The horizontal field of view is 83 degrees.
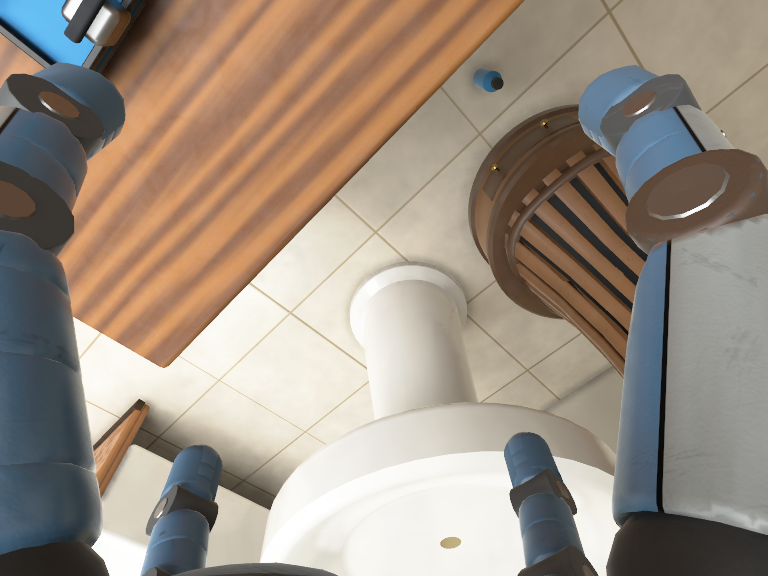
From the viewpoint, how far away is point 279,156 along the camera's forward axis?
50.5 cm

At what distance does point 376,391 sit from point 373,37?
0.941 m

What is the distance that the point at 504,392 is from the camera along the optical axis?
74.44 inches

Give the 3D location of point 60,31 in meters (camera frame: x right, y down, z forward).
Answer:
(-0.305, -0.242, 0.411)

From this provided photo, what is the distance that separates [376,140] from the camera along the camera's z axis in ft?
1.647

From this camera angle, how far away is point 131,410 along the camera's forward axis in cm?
175.6

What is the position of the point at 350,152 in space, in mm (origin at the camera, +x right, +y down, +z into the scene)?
(-39, -157, 507)

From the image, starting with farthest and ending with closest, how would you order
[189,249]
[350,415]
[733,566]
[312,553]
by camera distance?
[350,415] > [312,553] > [189,249] > [733,566]

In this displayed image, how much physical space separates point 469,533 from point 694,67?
140.9 centimetres

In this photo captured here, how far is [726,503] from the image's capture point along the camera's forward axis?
0.153 feet

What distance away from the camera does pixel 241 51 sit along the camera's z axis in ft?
1.475

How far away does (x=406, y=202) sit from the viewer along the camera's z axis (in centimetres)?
143.0

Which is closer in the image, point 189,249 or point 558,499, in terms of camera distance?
point 558,499

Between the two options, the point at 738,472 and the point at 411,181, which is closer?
the point at 738,472

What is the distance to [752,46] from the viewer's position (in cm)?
125.1

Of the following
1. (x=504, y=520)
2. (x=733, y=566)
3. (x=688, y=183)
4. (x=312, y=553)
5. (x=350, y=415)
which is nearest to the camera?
(x=733, y=566)

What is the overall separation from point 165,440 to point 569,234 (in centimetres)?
183.7

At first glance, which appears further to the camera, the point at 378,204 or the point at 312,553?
the point at 378,204

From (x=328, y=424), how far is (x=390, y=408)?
91.0cm

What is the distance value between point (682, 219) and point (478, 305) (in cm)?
161.0

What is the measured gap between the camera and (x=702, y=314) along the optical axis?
0.199 ft

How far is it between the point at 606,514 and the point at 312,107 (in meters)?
0.806

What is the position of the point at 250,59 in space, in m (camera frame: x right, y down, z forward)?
(-0.139, -0.237, 0.454)
